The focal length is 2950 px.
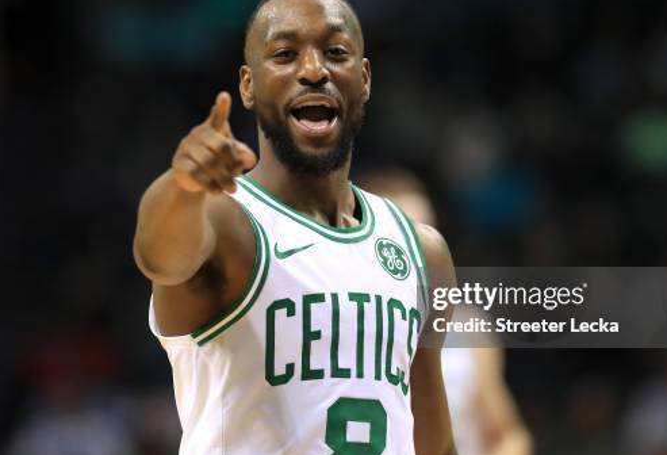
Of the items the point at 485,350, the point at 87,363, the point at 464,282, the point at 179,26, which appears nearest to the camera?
the point at 464,282

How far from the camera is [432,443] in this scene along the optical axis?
926 centimetres

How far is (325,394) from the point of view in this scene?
8073 millimetres

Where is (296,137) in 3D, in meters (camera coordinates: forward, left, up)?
(8.47, 0.10, 0.26)

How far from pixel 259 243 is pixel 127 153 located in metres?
14.7

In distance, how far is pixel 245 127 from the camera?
71.7 feet

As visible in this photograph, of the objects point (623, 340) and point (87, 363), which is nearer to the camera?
point (623, 340)

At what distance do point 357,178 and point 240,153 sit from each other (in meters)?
13.9

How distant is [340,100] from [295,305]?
0.72 m

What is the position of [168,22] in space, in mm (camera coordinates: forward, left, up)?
(24199, 1353, 1680)

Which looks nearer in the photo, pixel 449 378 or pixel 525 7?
pixel 449 378

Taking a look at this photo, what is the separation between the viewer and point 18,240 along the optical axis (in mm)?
21789

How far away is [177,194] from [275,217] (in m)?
1.39

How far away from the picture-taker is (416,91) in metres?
23.4

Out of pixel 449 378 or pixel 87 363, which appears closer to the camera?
pixel 449 378

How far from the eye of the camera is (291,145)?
8.50 metres

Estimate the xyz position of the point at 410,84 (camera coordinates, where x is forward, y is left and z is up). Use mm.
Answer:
(23352, -610, 1129)

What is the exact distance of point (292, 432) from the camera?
8.00 m

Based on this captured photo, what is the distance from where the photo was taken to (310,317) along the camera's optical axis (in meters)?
8.11

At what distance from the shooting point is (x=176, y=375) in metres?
8.46

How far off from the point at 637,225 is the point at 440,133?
2130 millimetres

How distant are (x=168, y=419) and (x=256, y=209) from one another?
1071cm

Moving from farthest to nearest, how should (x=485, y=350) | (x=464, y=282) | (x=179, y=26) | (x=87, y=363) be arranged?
(x=179, y=26) > (x=87, y=363) > (x=485, y=350) > (x=464, y=282)
